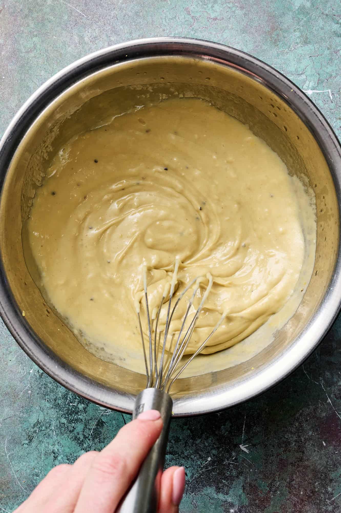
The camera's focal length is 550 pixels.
Query: Tell me the distance from the viewpoint to the wire whisk at column 173, row 357. Use centimeters.
Result: 32.2 cm.
Query: Figure out whether the surface at column 183, row 287 or the surface at column 256, row 385 is nearer the camera.
Result: The surface at column 256, row 385.
Query: Tell me the distance from the viewpoint to the surface at column 179, row 308. Use centimeters.
Result: 37.5 cm.
